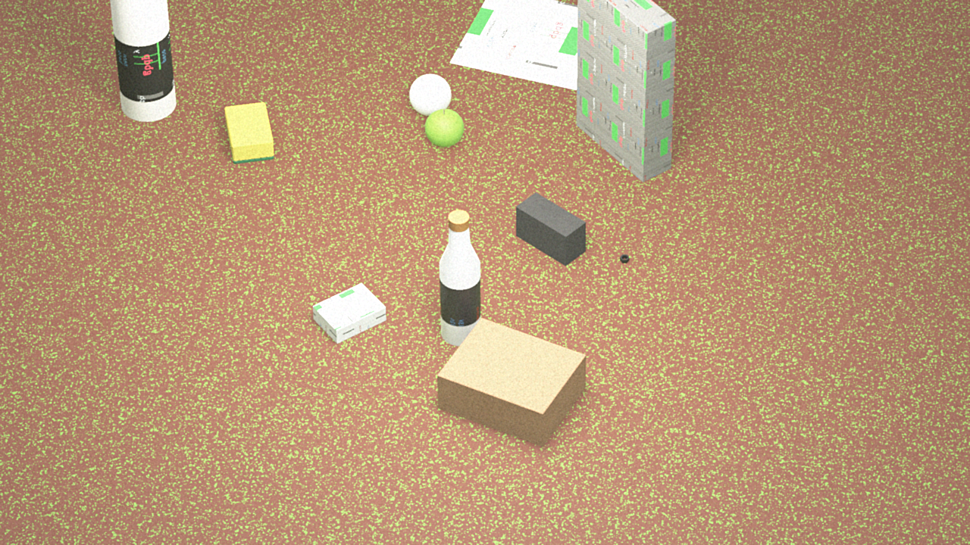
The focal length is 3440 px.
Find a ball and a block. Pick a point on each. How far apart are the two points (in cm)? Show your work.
Ball: pixel (430, 94), depth ≈ 546.0 cm
Block: pixel (551, 228), depth ≈ 521.6 cm
Gap across the image ≈ 28.7 cm
Depth gap = 546.0 − 521.6 = 24.4 cm
Total distance = √(gap across the image² + depth gap²) = √(28.7² + 24.4²) = 37.7 cm
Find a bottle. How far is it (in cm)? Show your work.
Location: (459, 282)
Edges: (439, 278), (479, 277)
Apparent size = √((479 − 439)² + (278 − 277)²) = 40 px
Real size ≈ 5.9 cm
Distance = focal length × real size ÷ apparent size = 3440 × 5.9 ÷ 40 = 507.4 cm
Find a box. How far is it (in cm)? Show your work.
Location: (349, 313)
Edges: (321, 326), (378, 299)
Apparent size = √((378 − 321)² + (326 − 299)²) = 63 px
Real size ≈ 9.5 cm
Distance = focal length × real size ÷ apparent size = 3440 × 9.5 ÷ 63 = 518.7 cm
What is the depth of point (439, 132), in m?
5.413
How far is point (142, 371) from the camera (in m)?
5.081
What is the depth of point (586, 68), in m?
5.382
